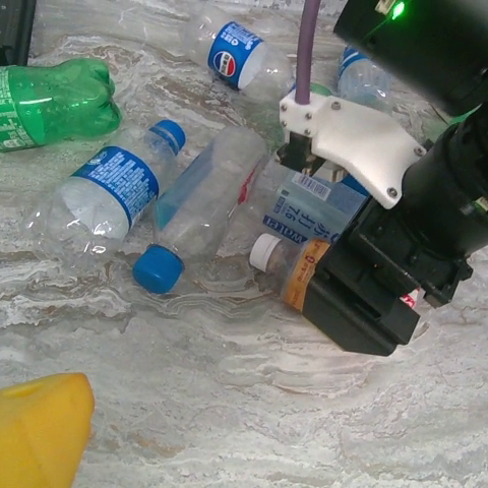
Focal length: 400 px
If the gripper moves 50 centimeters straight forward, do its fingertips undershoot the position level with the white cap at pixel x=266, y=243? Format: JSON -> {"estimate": false}
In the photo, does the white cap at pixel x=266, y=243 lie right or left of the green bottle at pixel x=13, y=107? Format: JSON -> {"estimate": "right"}
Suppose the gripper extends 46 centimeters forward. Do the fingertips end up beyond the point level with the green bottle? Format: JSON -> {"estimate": true}
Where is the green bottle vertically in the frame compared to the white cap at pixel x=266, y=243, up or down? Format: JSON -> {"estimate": "up"}
